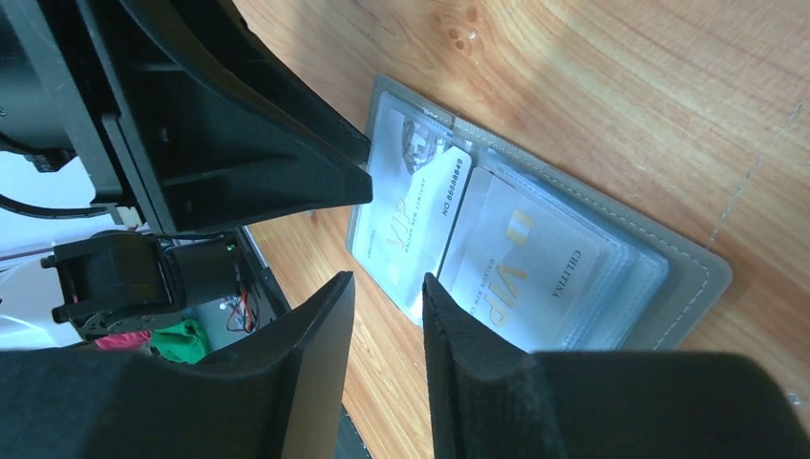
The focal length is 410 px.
Prompt: lateral delta fingertips to the card holder at (648, 319)
Answer in inches. No need to be exact.
Response: Right 3 inches

Prompt: What's the z-distance of the card holder at (648, 319) from the camera, in inches? No need to be exact.
Response: 5 inches

